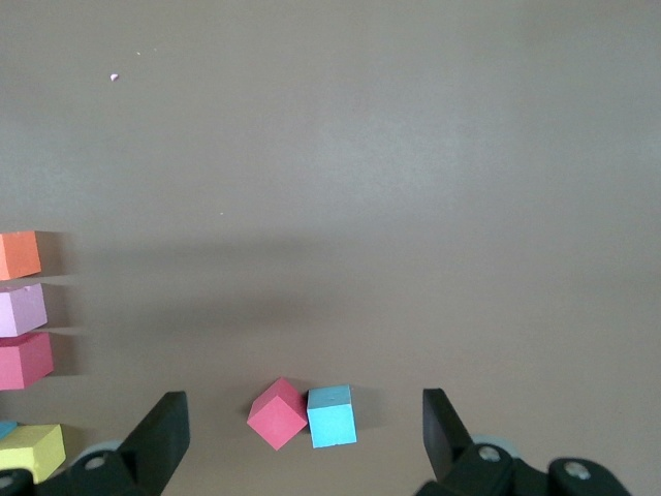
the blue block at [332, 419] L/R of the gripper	right
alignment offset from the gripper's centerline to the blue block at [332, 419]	right by 13 millimetres; down by 218 millimetres
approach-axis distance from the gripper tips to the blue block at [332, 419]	364 millimetres
